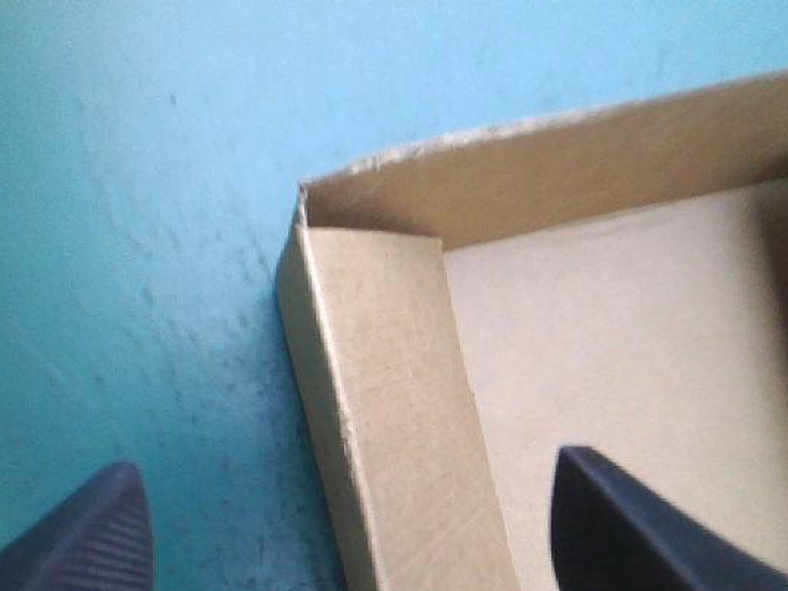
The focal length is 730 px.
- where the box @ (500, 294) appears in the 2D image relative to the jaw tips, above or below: above
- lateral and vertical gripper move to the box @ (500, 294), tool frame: 7 cm to the right, 3 cm down
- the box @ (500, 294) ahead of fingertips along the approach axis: 19 cm
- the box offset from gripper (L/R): 7 cm to the right
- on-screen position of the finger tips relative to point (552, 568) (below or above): above
